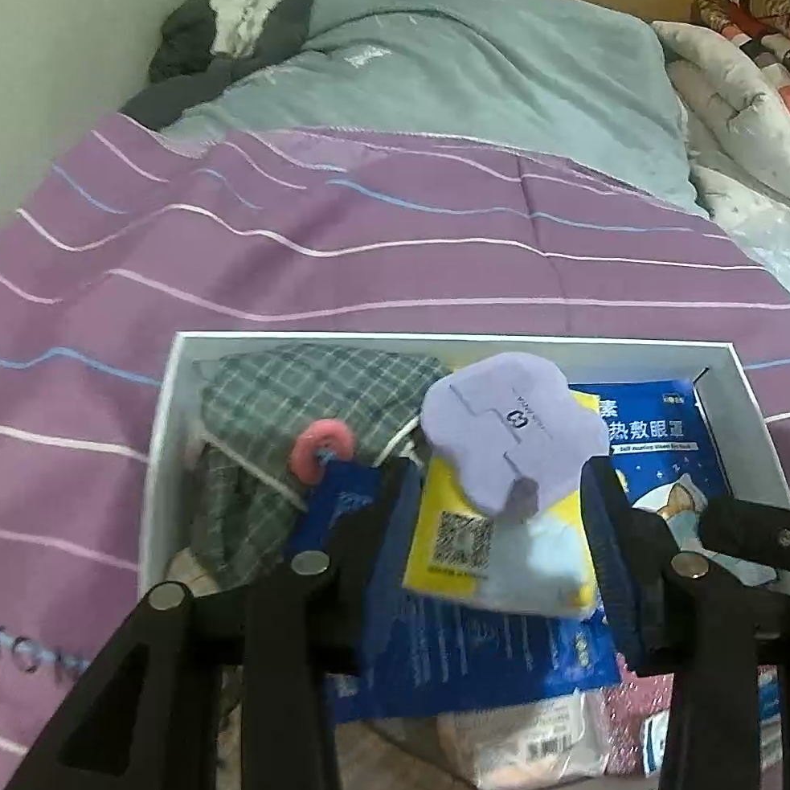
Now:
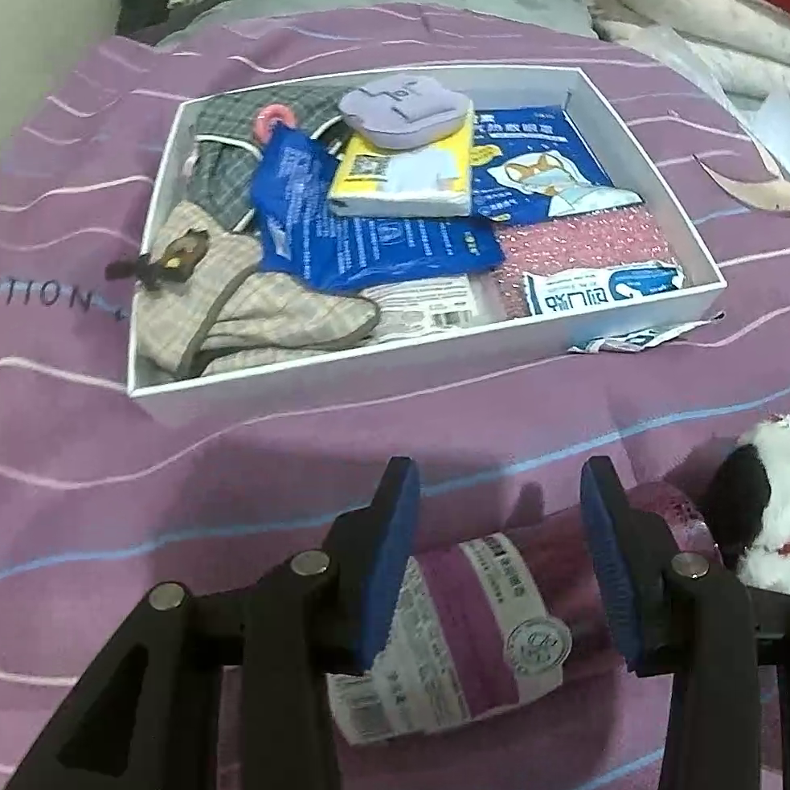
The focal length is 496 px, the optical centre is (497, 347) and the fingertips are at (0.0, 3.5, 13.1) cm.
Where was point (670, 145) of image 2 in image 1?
out of view
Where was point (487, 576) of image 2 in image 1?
out of view
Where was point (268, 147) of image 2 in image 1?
[314, 495]
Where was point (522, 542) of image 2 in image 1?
out of view
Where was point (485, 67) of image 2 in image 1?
[619, 343]
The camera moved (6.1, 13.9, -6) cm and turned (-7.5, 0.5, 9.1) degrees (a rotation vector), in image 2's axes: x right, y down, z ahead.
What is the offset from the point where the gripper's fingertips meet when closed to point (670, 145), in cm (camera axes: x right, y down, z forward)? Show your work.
Match in image 1: out of view, so can't triangulate
Depth ~ 30.1 cm
Right of the camera ~ 11.7 cm
Down from the camera ~ -13.7 cm
From the fingertips = (right, down, depth) - fingertips = (11.7, -13.7, 30.1) - (0.0, 3.5, 13.1) = (11.7, -17.2, 17.0) cm
Between the fingers? no
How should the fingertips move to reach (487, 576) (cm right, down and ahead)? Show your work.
Match in image 1: out of view, so can't triangulate
Depth ~ 12.0 cm
Right of the camera ~ -0.3 cm
Down from the camera ~ 6.0 cm
From the fingertips = (right, down, depth) - fingertips = (-0.3, 6.0, 12.0) - (0.0, 3.5, 13.1) = (-0.3, 2.5, -1.1) cm
Between the fingers? no
